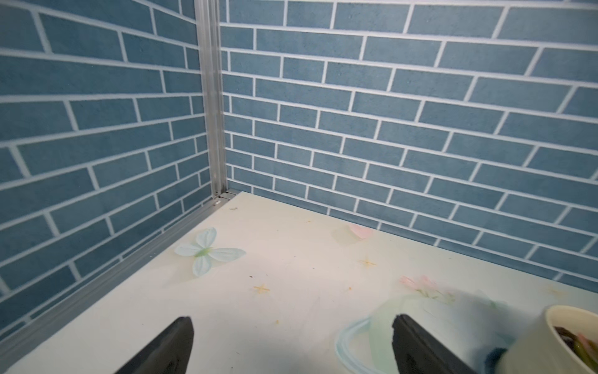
**Determine whether the surface at <186, 244> is located at a distance greater than 60 centimetres from the camera. (yes/no)**
No

**Any idea how far the surface at <186, 244> is from the surface at <351, 245> in cm?**
30.5 centimetres

**I'd like the distance from the camera to the surface at <163, 110>. [cm]**
40.0 centimetres

**How far apart are the surface at <181, 54> and the surface at <373, 80> in real space, point to point in cm?**
36.8 centimetres

**Let me know whether the surface at <351, 245> is farther from the camera than 30 centimetres. (yes/no)**
Yes

**how far away is the surface at <163, 110> from the surface at <377, 86>
[cm]**
40.6 centimetres

